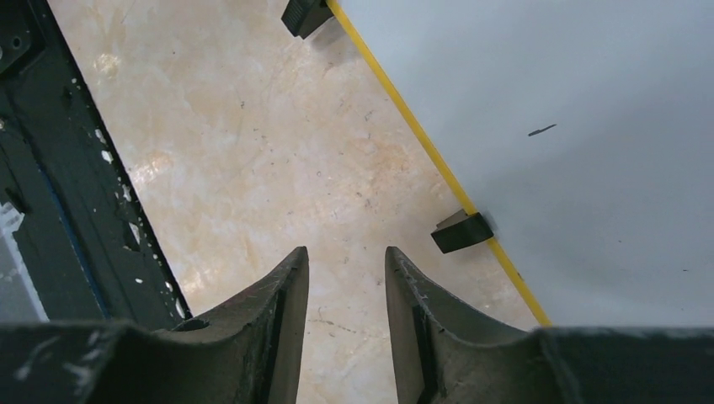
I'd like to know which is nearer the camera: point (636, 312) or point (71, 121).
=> point (636, 312)
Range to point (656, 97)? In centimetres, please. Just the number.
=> 18
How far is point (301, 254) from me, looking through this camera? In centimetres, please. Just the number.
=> 13
